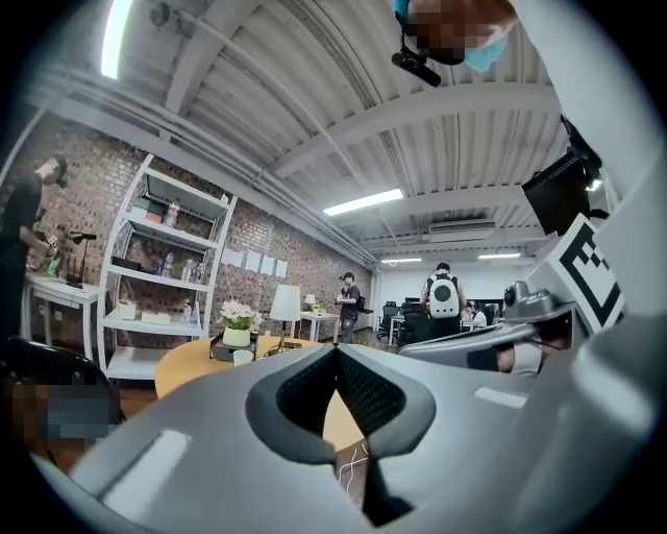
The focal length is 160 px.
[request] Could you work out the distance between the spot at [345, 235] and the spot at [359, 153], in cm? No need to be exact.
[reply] roughly 187 centimeters
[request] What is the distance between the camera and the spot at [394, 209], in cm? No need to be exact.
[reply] It's about 260 centimeters away.
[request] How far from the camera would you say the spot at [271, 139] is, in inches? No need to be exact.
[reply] It's roughly 66 inches from the lens.
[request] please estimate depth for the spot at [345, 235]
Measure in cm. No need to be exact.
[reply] 352 centimeters, roughly.
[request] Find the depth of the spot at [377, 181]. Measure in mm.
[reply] It's about 2322 millimeters away.
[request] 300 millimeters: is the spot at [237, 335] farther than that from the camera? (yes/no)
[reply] yes
